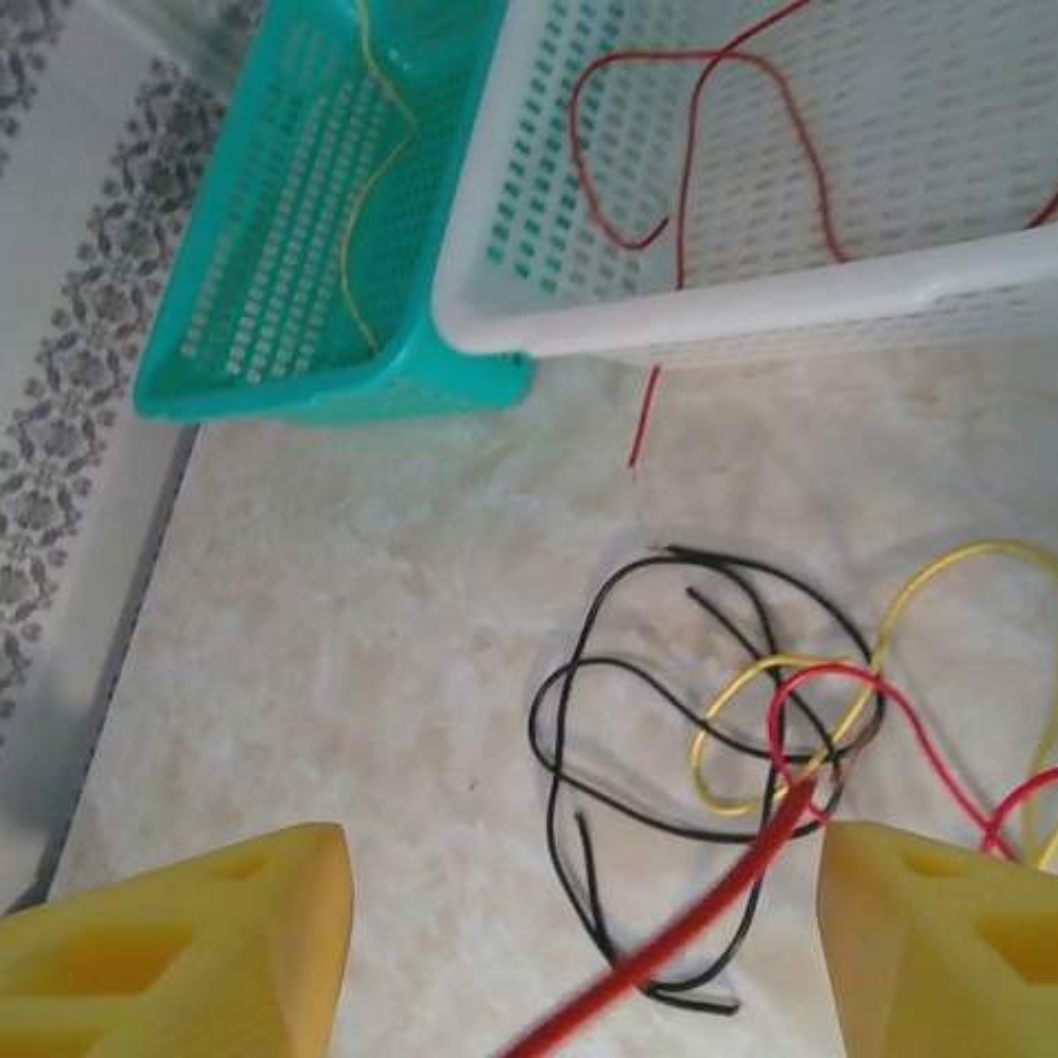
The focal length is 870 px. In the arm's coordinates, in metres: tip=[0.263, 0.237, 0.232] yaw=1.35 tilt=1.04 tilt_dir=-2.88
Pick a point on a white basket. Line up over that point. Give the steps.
White basket: at (948, 111)
Going straight down, the gripper lands at: (1045, 897)
Gap right in the image ≈ 0.028 m (measured parallel to the ground, though from here the point appears left of the landing spot)
Gap up in the image ≈ 0.289 m
Image right, in the arm's axes = (cos(yaw), sin(yaw)) = (cos(1.35), sin(1.35)) = (0.219, 0.976)
Image up, in the arm's axes = (-sin(yaw), cos(yaw)) = (-0.976, 0.219)
Move = gap right · image right + gap up · image up = 0.028 · (0.219, 0.976) + 0.289 · (-0.976, 0.219) = (-0.276, 0.091) m
Target = tip + move = (0.263, 0.237) + (-0.276, 0.091) = (-0.013, 0.328) m
Distance to move = √((-0.276)² + 0.091²) = 0.291 m
Lined up before the move (within 0.02 m)? 0.291 ≥ 0.02, so no
